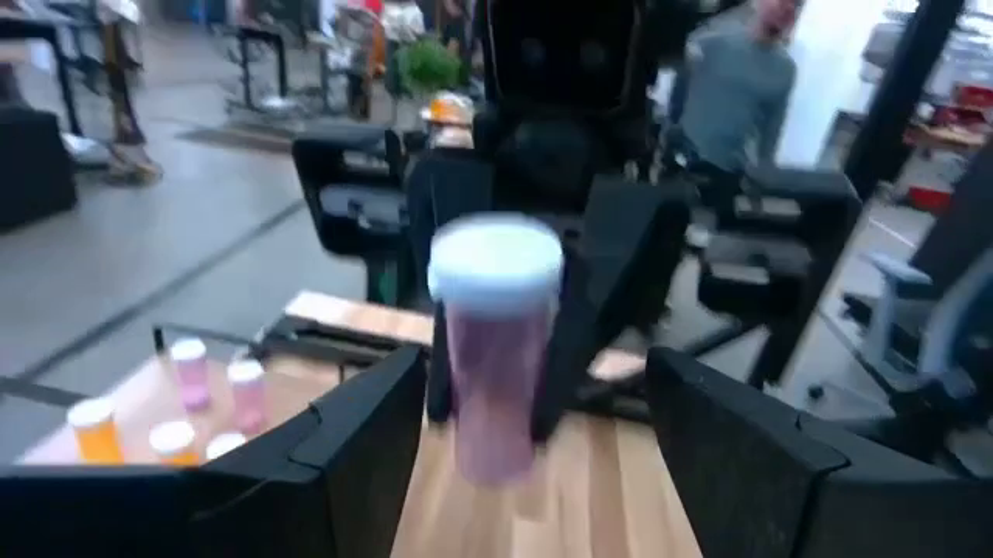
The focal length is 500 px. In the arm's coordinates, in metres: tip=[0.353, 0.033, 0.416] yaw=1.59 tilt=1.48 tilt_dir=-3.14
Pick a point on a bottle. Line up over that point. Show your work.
Bottle: pixel (497, 357)
Where the gripper would land: (545, 370)
Offset right in the image ≈ -0.011 m
Offset up in the image ≈ -0.001 m
Image right, in the arm's axes = (cos(yaw), sin(yaw)) = (cos(1.59), sin(1.59)) = (-0.019, 1.000)
Image up, in the arm's axes = (-sin(yaw), cos(yaw)) = (-1.000, -0.019)
Move = offset right × image right + offset up × image up = -0.011 × (-0.019, 1.000) + (-0.001) × (-1.000, -0.019) = (0.001, -0.011) m
Target = tip + move = (0.353, 0.033) + (0.001, -0.011) = (0.354, 0.022) m
Length of the move = √(0.001² + (-0.011)²) = 0.011 m
Lined up before the move (within 0.02 m)? 0.011 < 0.02, so yes
